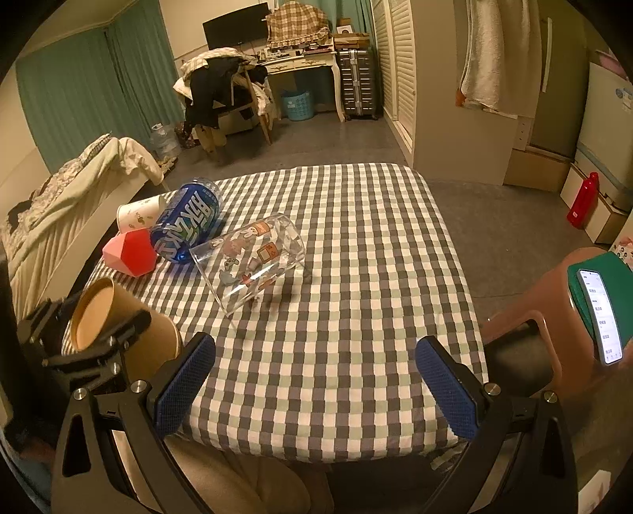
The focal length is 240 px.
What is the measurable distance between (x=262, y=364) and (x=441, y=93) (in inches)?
48.06

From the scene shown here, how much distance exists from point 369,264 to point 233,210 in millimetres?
217

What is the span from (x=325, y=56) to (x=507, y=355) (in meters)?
2.304

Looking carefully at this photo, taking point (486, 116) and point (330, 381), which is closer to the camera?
point (330, 381)

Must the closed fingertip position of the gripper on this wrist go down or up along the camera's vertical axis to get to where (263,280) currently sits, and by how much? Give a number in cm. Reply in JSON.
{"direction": "up", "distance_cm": 2.3}

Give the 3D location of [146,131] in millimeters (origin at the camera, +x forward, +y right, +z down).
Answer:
(2514, -2483, -1956)

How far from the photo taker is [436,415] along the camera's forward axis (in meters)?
0.138

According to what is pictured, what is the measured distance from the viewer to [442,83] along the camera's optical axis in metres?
0.752

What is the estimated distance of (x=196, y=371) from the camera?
8.3 cm

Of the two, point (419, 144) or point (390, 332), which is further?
point (419, 144)

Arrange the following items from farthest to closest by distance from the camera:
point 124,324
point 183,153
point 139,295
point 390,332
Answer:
point 183,153, point 139,295, point 390,332, point 124,324

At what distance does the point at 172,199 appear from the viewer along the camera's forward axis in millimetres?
274

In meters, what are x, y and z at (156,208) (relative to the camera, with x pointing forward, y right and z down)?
(0.313, -0.247, -0.088)

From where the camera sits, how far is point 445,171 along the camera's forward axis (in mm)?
1117

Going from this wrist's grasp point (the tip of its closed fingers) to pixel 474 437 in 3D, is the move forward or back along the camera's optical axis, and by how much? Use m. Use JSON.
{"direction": "back", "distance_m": 0.085}

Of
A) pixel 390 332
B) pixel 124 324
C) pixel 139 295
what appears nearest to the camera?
pixel 124 324

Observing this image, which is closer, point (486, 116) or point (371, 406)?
point (371, 406)

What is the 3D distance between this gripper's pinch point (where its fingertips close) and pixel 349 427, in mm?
84

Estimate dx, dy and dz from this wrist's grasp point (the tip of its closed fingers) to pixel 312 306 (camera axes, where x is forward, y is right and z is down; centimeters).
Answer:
(9.0, -0.4, 0.0)

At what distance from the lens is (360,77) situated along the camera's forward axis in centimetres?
160.5

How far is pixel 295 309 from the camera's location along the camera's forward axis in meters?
0.220

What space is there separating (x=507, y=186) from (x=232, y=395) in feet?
5.470

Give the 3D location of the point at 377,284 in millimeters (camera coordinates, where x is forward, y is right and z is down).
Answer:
(224, 58, 18)

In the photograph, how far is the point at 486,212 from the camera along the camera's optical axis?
0.989 metres

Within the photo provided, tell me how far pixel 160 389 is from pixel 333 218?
0.867 feet

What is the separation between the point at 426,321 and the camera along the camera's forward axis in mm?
190

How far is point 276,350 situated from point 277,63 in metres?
2.304
